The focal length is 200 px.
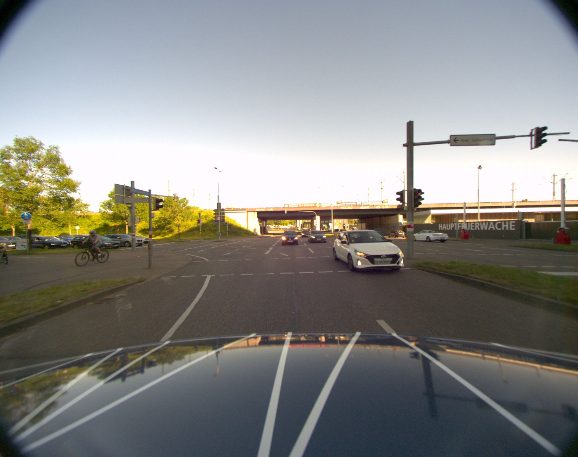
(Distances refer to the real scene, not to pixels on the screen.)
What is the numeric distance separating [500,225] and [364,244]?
29660mm

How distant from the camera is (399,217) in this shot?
49.2 m

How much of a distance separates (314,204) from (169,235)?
110ft

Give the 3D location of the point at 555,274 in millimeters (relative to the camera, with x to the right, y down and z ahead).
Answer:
(8447, 1378, 6471)

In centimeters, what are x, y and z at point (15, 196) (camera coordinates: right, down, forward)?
(-2314, -286, 1708)

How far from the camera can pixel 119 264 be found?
10780 mm

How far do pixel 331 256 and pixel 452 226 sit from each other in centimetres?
3361

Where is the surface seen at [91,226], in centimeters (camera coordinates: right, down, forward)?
(-4926, -101, 5041)

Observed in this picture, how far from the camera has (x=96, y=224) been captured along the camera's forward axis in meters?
52.0

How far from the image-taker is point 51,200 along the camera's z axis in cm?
1988

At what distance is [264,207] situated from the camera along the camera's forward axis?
172ft

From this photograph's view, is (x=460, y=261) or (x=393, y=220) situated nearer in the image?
(x=460, y=261)

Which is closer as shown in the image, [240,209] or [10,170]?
[10,170]

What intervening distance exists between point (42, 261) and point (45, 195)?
11.5 m

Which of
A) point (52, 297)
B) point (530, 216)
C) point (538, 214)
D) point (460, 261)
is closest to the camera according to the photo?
point (52, 297)

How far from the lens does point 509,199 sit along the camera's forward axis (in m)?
45.2

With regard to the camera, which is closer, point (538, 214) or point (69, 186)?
point (69, 186)

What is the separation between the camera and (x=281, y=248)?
17.8 metres

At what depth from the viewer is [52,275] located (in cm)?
808

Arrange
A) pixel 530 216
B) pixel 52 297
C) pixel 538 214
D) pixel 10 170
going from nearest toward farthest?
pixel 52 297 < pixel 10 170 < pixel 530 216 < pixel 538 214

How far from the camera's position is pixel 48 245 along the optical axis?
21.2 meters

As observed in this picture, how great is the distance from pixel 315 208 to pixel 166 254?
38642mm

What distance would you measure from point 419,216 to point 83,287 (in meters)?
49.3
